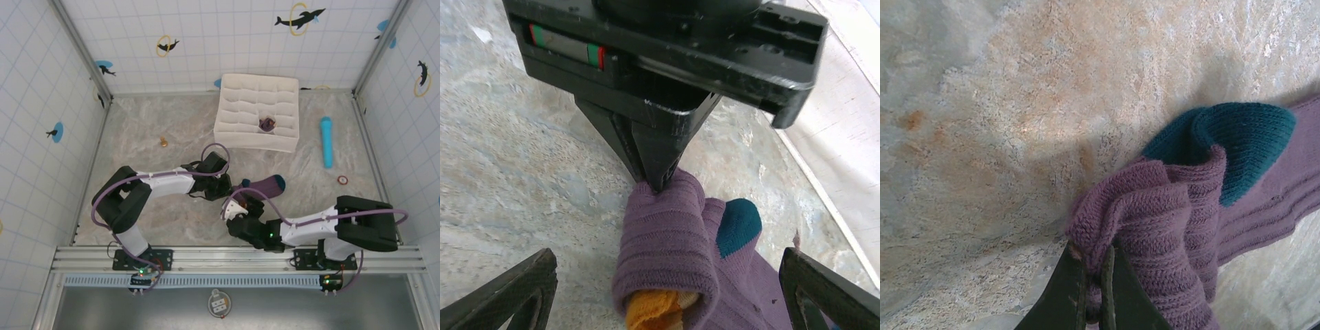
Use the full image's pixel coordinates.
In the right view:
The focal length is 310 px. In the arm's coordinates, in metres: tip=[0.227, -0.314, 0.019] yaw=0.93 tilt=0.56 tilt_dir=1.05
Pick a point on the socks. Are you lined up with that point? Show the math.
Socks: at (1182, 214)
Where the gripper would land: (1072, 226)
Gap right in the image ≈ 0.024 m
Gap up in the image ≈ 0.012 m
Image right, in the arm's axes = (cos(yaw), sin(yaw)) = (cos(0.93), sin(0.93)) = (0.598, 0.802)
Image up, in the arm's axes = (-sin(yaw), cos(yaw)) = (-0.802, 0.598)
Move = gap right × image right + gap up × image up = 0.024 × (0.598, 0.802) + 0.012 × (-0.802, 0.598) = (0.005, 0.026) m
Goal = tip + move = (0.227, -0.314) + (0.005, 0.026) = (0.232, -0.288) m
Length of the move = √(0.005² + 0.026²) = 0.026 m
Lined up (within 0.02 m)? 0.026 ≥ 0.02, so no
